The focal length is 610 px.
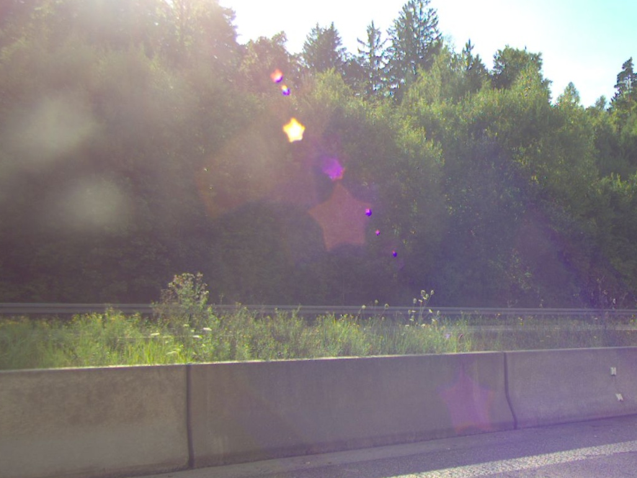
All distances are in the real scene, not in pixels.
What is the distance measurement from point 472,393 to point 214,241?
70.3 feet

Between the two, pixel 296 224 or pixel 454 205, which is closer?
pixel 296 224

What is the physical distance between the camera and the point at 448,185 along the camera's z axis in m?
33.0

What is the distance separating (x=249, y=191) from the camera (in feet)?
92.5

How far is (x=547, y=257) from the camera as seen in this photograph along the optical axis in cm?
3668

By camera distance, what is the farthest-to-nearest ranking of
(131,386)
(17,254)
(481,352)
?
(17,254) > (481,352) > (131,386)

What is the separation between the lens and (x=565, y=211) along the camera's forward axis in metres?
33.8

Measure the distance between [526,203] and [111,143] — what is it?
814 inches

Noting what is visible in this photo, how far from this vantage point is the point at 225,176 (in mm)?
27166

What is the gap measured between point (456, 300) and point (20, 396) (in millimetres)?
28636

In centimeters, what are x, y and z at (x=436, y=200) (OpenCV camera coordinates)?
(624, -196, 3190)

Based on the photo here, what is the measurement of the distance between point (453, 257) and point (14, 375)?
1194 inches

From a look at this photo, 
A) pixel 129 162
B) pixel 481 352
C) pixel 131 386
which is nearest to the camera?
pixel 131 386

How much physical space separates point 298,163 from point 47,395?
23707 millimetres

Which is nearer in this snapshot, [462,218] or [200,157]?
[200,157]

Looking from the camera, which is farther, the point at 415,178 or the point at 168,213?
the point at 415,178

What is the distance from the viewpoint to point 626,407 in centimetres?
719

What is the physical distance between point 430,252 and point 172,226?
1376cm

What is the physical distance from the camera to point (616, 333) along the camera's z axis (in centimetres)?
840

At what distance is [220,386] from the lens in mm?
5629

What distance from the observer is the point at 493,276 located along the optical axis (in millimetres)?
33540

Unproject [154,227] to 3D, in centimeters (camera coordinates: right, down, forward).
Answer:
(-652, -39, 2646)

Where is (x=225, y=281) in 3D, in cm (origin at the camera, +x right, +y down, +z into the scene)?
(-396, 182, 2784)
